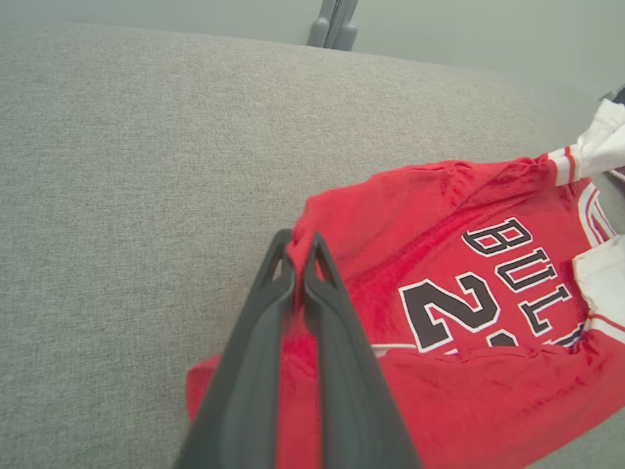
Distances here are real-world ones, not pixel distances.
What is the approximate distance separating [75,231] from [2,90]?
0.15m

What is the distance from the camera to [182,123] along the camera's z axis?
9.49 inches

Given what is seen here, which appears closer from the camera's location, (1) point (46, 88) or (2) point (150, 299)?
(2) point (150, 299)

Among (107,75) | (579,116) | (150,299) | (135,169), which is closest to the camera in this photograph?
(150,299)

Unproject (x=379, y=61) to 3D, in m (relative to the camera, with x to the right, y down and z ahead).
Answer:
(0.087, -0.225, 0.406)

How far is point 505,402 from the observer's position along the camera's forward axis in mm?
211

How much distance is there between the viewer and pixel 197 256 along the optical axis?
0.20 metres

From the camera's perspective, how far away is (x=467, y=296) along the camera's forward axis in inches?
9.49

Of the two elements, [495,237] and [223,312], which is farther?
[495,237]

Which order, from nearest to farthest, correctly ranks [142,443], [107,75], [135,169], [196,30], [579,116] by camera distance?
[142,443] < [135,169] < [107,75] < [579,116] < [196,30]

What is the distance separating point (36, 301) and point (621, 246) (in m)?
0.48

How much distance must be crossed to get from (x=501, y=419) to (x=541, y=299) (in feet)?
0.35

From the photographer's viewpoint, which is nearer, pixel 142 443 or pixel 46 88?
pixel 142 443

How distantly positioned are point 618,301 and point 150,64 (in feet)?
1.50

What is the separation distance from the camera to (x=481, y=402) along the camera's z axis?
20.7 cm

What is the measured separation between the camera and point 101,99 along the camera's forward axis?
0.763ft

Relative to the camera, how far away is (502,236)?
277mm

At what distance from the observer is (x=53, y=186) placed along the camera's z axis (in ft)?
0.62

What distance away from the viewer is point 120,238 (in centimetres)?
18.5

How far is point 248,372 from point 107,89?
0.28 m

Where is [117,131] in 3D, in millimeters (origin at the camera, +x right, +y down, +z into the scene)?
(-146, -77, 221)

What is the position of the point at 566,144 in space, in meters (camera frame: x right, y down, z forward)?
(0.324, -0.116, 0.413)

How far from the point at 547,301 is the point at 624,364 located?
7.1 cm
